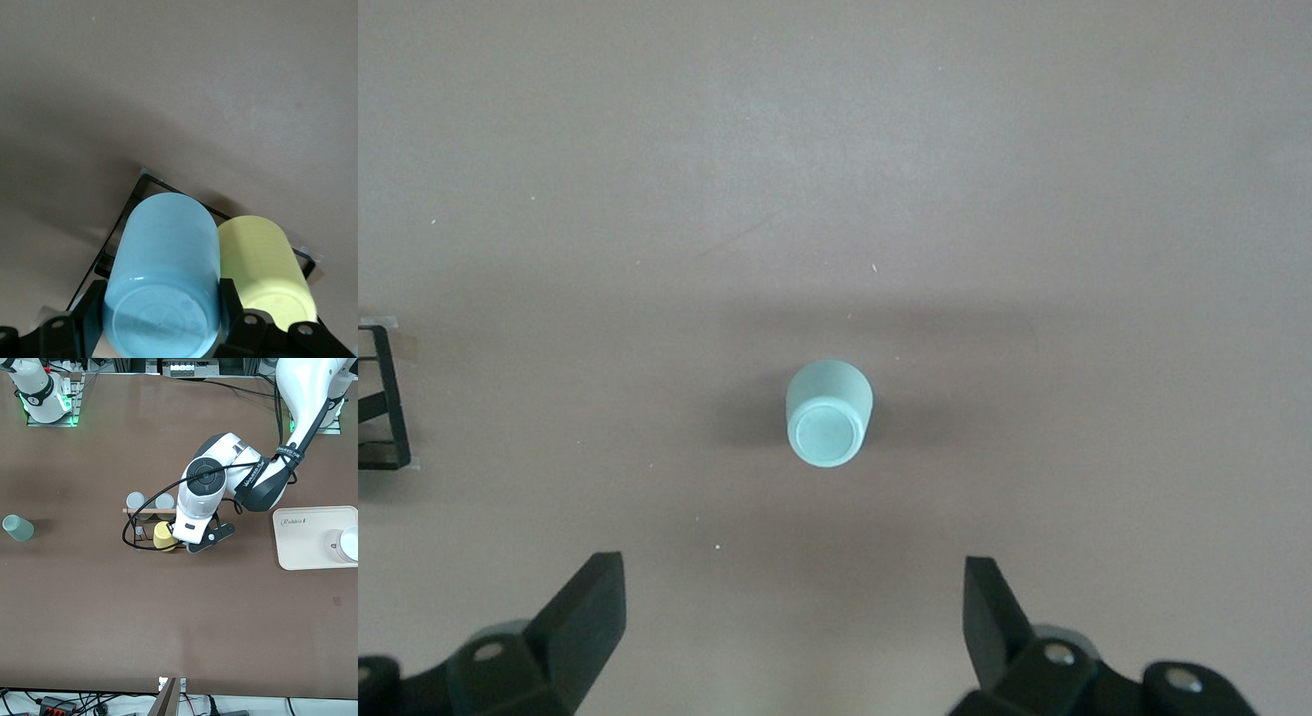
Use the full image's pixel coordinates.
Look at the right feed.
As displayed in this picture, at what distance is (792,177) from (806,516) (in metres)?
0.303

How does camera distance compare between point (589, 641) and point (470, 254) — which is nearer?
point (589, 641)

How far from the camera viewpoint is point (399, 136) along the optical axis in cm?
46.3

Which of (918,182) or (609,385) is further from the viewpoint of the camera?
(609,385)

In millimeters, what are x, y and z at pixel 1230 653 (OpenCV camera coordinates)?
(388, 291, 566)

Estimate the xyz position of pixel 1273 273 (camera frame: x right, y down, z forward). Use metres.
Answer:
(0.364, -0.072, 0.477)

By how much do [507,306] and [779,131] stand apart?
278 mm

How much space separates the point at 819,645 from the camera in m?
0.572

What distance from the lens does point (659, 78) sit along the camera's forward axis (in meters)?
0.449

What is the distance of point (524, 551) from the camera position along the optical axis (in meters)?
0.552

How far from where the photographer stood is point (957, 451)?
0.520m

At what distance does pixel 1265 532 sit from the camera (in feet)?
1.751

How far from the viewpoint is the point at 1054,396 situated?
50.6cm

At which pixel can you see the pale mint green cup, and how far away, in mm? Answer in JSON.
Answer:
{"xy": [831, 412], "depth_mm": 425}

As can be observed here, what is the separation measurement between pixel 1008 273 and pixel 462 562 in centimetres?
57.8

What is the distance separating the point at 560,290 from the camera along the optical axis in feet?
1.612

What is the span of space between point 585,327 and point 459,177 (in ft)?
0.510

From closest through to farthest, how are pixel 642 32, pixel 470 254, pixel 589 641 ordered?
pixel 589 641 → pixel 642 32 → pixel 470 254
